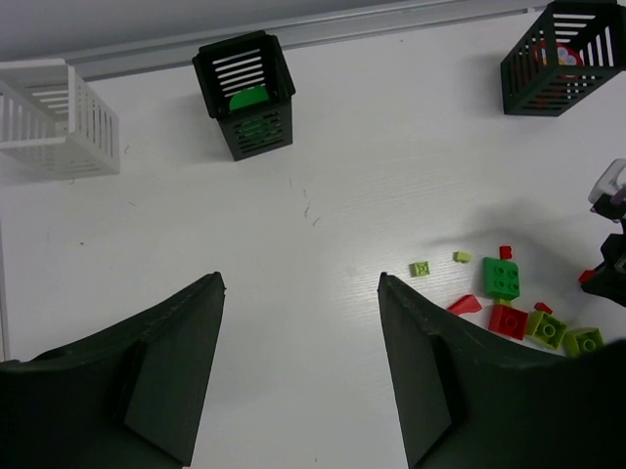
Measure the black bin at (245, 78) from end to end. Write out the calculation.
Actual size ~ 12.3 cm
Opposite edges: (232, 39), (267, 150)
Size in pixels = sqrt((267 - 232)**2 + (150 - 39)**2) = 116 px
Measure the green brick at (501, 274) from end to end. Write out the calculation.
Actual size ~ 4.3 cm
Opposite edges: (501, 260), (502, 298)
Size in pixels = sqrt((502 - 501)**2 + (298 - 260)**2) = 38 px
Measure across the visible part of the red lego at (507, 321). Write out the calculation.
Actual size ~ 3.9 cm
Opposite edges: (491, 316), (526, 327)
Size in pixels = sqrt((526 - 491)**2 + (327 - 316)**2) = 37 px
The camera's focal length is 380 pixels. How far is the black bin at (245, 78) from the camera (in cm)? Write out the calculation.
Distance = focal length * actual size / size in pixels = 380 * 12.3 / 116 = 40.3 cm
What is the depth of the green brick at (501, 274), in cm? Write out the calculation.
Distance = focal length * actual size / size in pixels = 380 * 4.3 / 38 = 43.0 cm
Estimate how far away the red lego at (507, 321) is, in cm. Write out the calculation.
Distance = focal length * actual size / size in pixels = 380 * 3.9 / 37 = 40.1 cm
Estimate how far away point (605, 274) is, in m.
0.40
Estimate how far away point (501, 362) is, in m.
0.06
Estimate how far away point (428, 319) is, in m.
0.10
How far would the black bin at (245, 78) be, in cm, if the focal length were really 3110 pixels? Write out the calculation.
Distance = focal length * actual size / size in pixels = 3110 * 12.3 / 116 = 329.8 cm
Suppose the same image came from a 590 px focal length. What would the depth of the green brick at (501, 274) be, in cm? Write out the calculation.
Distance = focal length * actual size / size in pixels = 590 * 4.3 / 38 = 66.8 cm
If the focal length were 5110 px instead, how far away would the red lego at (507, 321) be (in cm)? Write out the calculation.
Distance = focal length * actual size / size in pixels = 5110 * 3.9 / 37 = 538.6 cm
